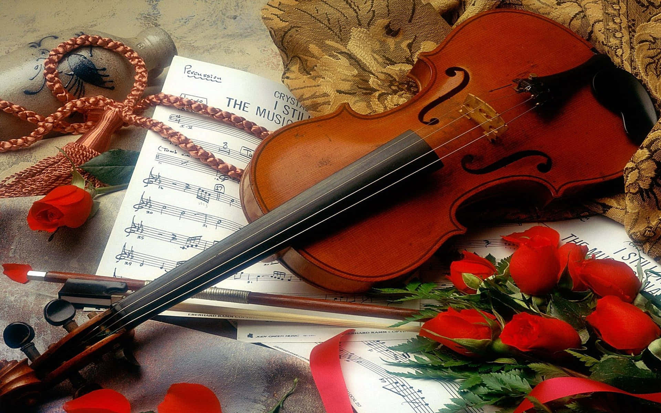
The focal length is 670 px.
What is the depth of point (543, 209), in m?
0.570
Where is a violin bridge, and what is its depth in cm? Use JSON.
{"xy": [484, 117], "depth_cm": 53.1}
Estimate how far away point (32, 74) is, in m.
0.601
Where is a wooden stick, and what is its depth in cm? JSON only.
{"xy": [252, 297], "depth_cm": 50.3}
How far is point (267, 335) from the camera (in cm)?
51.8
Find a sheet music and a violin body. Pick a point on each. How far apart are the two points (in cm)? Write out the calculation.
Sheet music: pixel (200, 191), depth ≈ 58.5 cm
Violin body: pixel (453, 139), depth ≈ 52.2 cm
Gap across the image ≈ 21.3 cm
Depth gap = 58.5 − 52.2 = 6.3 cm
Total distance = √(gap across the image² + depth gap²) = √(21.3² + 6.3²) = 22.2 cm
